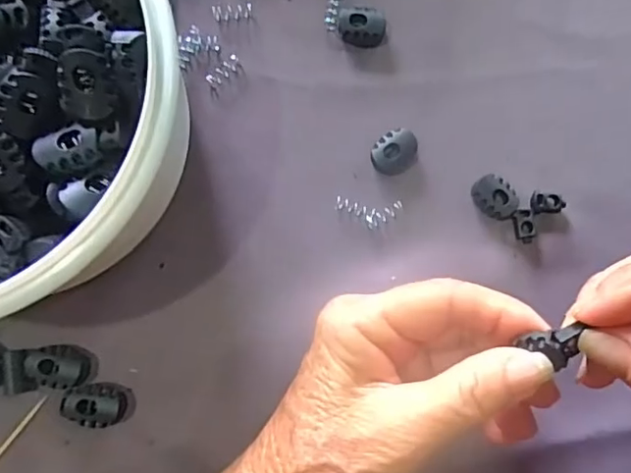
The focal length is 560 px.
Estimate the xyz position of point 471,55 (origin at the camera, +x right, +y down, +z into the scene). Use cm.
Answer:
(7.5, -8.7, 26.0)

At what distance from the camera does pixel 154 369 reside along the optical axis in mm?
256

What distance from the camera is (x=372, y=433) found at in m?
0.18

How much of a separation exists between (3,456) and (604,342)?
24.4cm

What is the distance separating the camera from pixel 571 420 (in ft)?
0.83

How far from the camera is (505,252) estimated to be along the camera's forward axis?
25.3cm

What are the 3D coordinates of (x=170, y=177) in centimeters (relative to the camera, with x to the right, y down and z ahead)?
(-6.1, -2.6, 25.2)

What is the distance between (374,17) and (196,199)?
0.380ft

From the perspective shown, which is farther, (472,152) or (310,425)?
(472,152)

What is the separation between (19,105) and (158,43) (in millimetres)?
50

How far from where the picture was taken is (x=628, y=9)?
0.26 metres

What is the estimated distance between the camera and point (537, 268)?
24.9 centimetres

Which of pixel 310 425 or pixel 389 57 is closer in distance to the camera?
pixel 310 425

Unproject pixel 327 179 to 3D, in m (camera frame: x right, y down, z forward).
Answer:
(0.007, -0.027, 0.261)

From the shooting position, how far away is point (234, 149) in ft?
0.86

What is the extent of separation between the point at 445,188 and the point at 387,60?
67 millimetres

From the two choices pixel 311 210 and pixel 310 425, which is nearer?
pixel 310 425

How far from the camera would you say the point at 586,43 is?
0.864 ft

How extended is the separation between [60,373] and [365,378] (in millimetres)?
131

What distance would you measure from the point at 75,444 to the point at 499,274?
0.653 feet

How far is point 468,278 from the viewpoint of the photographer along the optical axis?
25.2 cm
